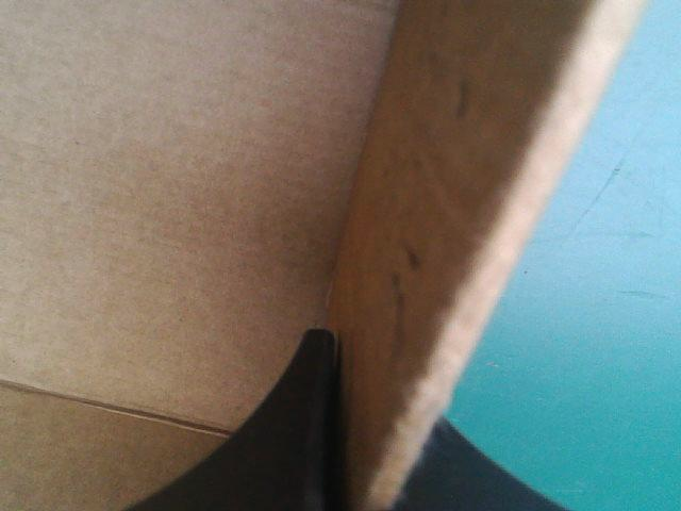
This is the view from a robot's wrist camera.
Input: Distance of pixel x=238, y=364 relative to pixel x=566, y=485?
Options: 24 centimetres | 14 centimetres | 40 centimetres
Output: 14 centimetres
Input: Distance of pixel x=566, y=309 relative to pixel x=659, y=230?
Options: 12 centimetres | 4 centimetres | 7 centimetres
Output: 4 centimetres
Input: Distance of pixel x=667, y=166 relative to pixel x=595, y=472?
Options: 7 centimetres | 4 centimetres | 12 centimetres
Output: 12 centimetres
